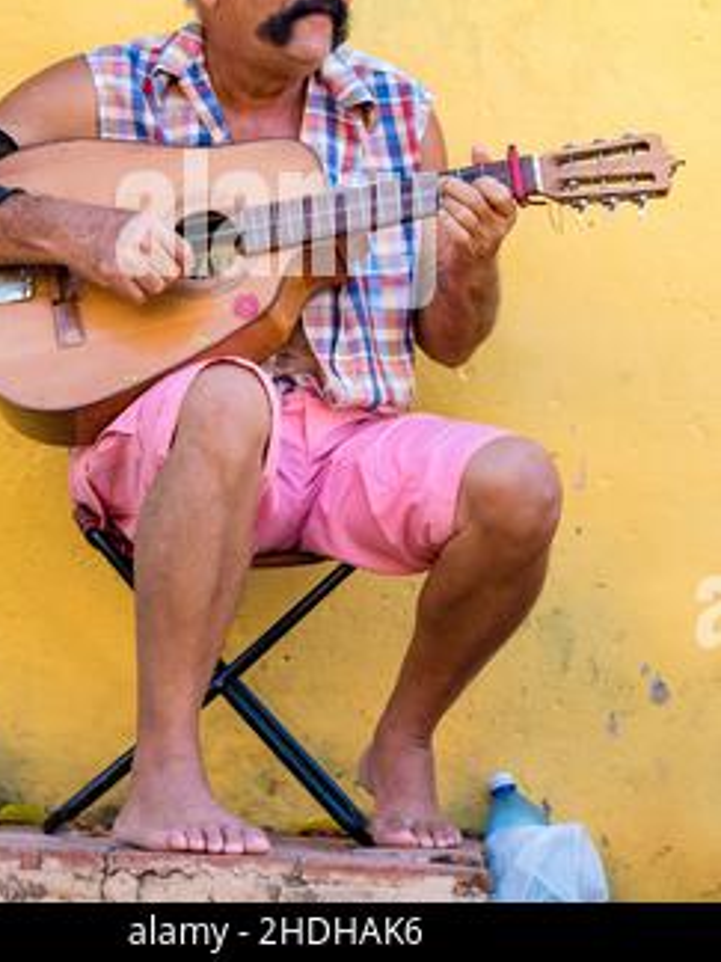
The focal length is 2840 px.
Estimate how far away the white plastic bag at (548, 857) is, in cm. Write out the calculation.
Opposite edges: (486, 862), (603, 863)
Real span: about 17.9 cm
Span in the image = sqrt((603 - 486)^2 + (863 - 862)^2) = 117 px
Distance from the camera = focal length * real span / span in the image = 2840 * 17.9 / 117 = 434.5 cm
